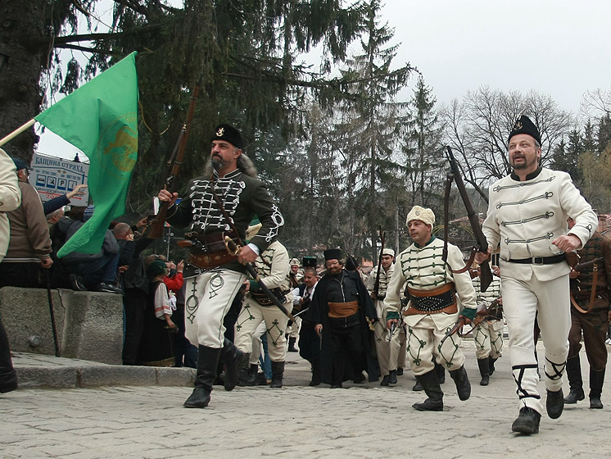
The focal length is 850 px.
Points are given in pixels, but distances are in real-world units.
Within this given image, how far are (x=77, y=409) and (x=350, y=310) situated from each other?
21.4 ft

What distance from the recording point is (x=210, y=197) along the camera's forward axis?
6.65 metres

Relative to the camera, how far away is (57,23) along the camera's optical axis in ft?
42.8

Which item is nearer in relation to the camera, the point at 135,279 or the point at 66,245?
the point at 66,245

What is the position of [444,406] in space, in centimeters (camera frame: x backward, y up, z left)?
(-790, -160, -126)

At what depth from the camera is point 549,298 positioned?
6.06 meters

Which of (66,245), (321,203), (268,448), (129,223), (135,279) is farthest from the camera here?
(321,203)

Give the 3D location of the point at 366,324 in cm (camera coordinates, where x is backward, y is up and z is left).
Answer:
(-1209, -133, -85)

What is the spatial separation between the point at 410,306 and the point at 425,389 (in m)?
0.81

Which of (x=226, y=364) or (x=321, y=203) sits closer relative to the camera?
(x=226, y=364)

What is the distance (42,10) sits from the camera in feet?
39.4

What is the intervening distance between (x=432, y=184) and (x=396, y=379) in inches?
1623

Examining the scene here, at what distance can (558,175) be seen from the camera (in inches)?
241

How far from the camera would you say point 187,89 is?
1192 centimetres

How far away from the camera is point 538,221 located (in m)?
6.05

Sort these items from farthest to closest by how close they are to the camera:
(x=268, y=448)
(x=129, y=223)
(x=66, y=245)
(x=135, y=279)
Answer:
(x=129, y=223)
(x=135, y=279)
(x=66, y=245)
(x=268, y=448)

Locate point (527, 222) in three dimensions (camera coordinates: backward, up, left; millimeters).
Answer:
(-6086, 51, -1561)

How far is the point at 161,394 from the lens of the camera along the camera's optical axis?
7.49 m

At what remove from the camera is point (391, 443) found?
5101 mm

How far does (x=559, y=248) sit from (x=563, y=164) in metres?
68.0

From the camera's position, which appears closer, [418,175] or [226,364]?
[226,364]

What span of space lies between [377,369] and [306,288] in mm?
2921

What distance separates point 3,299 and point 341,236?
123 feet
